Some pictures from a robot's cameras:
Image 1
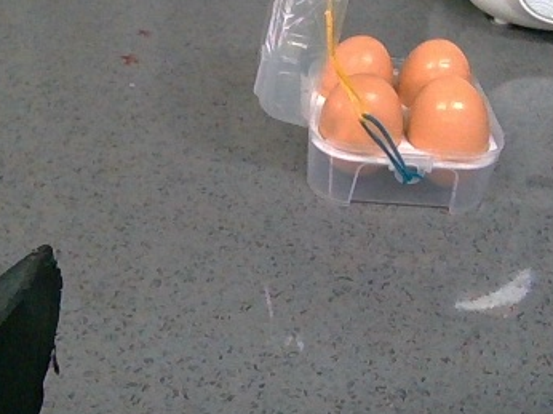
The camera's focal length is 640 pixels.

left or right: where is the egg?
Right
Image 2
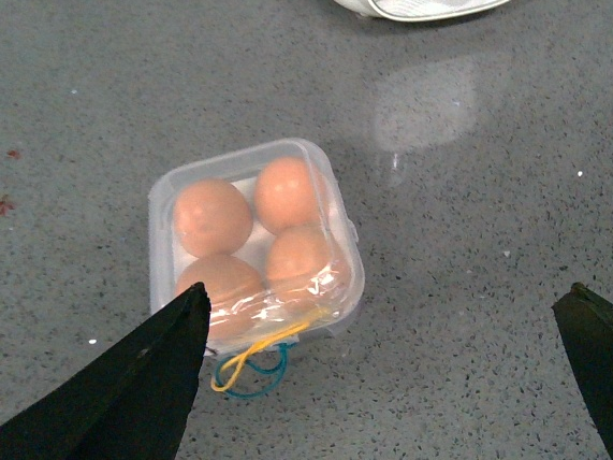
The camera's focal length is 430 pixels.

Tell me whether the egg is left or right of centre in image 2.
Left
